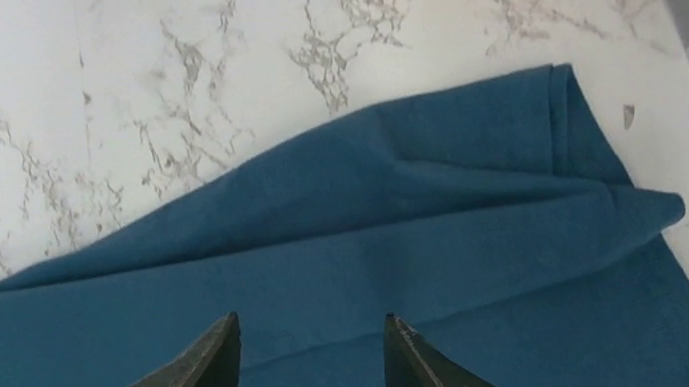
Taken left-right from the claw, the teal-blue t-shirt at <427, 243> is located 6 centimetres to the right.
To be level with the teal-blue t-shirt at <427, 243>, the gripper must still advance 9 centimetres.
